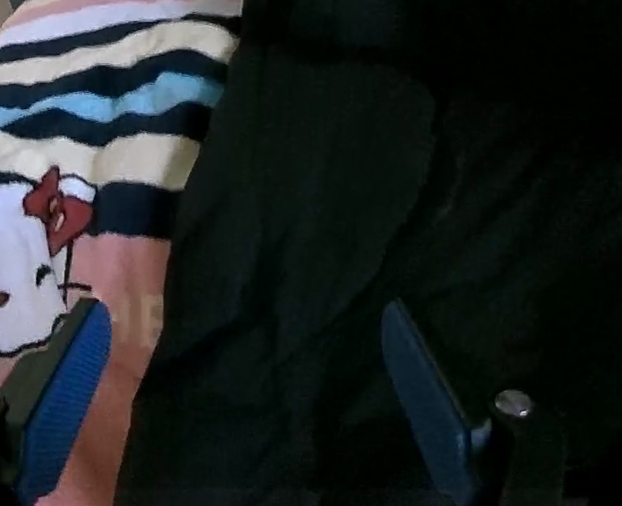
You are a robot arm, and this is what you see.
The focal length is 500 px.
At what distance from the camera does the black garment @ <457, 131> appear? Answer in a sentence. Answer: It's about 246 millimeters away.
Estimate the real-world distance between the black garment @ <457, 131> and the spot at pixel <481, 300>. Tell me briefly. Answer: roughly 110 millimeters
The spot at pixel <481, 300> closer than the spot at pixel <545, 420>? Answer: nope
Can you tell how far the spot at pixel <492, 430> is from the camera? Tell me briefly. Answer: Around 77 millimeters.
